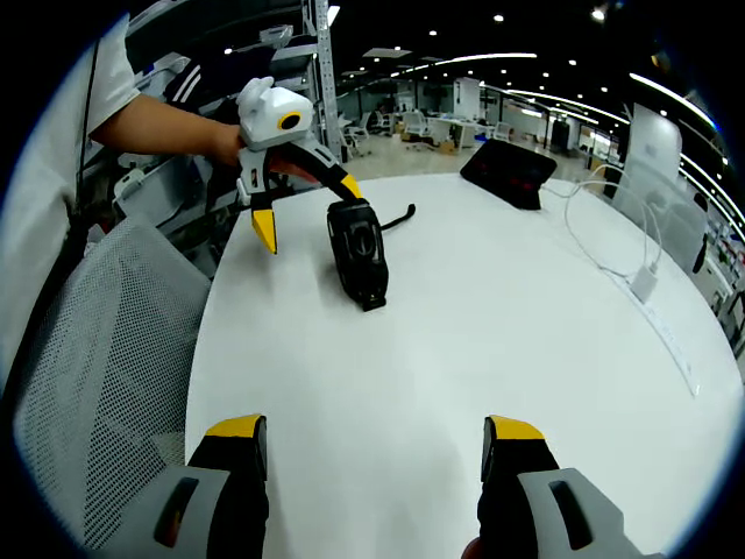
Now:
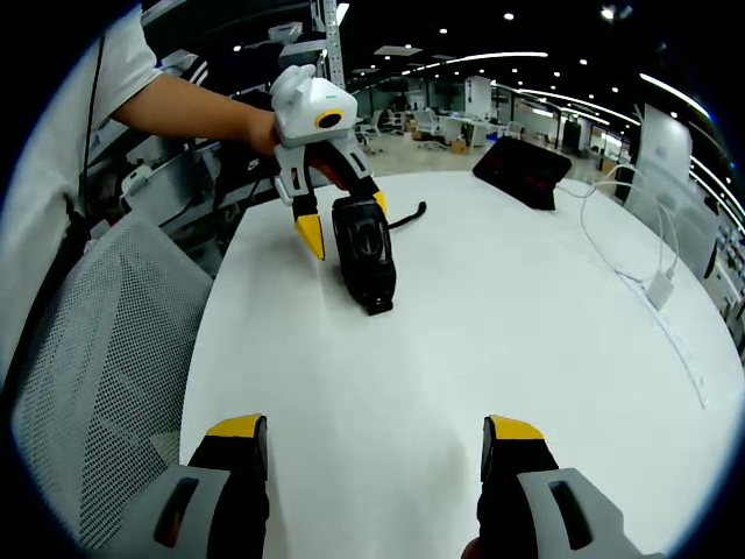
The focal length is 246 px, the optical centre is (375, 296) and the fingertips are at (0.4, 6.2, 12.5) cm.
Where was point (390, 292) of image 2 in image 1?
[382, 290]
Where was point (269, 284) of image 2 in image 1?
[266, 284]
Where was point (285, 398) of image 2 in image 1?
[283, 398]
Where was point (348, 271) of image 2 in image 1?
[344, 271]
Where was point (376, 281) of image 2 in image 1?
[370, 280]
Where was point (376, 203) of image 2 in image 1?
[369, 206]
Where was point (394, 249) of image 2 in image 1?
[386, 250]
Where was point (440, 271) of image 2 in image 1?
[430, 270]
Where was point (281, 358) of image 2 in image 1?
[281, 354]
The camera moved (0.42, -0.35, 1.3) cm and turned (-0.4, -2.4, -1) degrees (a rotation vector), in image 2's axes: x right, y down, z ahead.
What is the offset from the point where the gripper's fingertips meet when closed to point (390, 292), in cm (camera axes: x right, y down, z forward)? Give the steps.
In image 1: (382, 290)
Lens distortion: small
With the camera's turn undone = (382, 290) rotated by (0.4, 2.4, 1) degrees = (392, 288)
Shift in y = 288 - 292 = -4 px, too small to triangulate
Depth by eye: about 21.9 cm
Right of the camera = (x - centre x) * depth / focal length = (390 - 375) * 21.9 / 246 = 1.3 cm
Down from the camera = (y - centre y) * depth / focal length = (292 - 296) * 21.9 / 246 = -0.4 cm
From the fingertips = (right, down, depth) - fingertips = (1.3, -0.4, 21.9) - (0.4, 6.2, 12.5) = (0.9, -6.6, 9.4) cm
If I closed now, would that point be between the fingertips? no
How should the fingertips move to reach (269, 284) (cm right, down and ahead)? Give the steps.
In image 1: (266, 284)
Lens distortion: small
With the camera's turn undone = (266, 284) rotated by (0.4, 2.4, 1) degrees = (278, 281)
Shift in x = 278 - 269 = 9 px, too small to triangulate
Depth by eye: about 26.6 cm
Right of the camera: about -12.3 cm
Down from the camera: about -1.4 cm
From the fingertips = (right, down, depth) - fingertips = (-12.3, -1.4, 26.6) - (0.4, 6.2, 12.5) = (-12.7, -7.6, 14.1) cm
If I closed now, would that point be between the fingertips? no
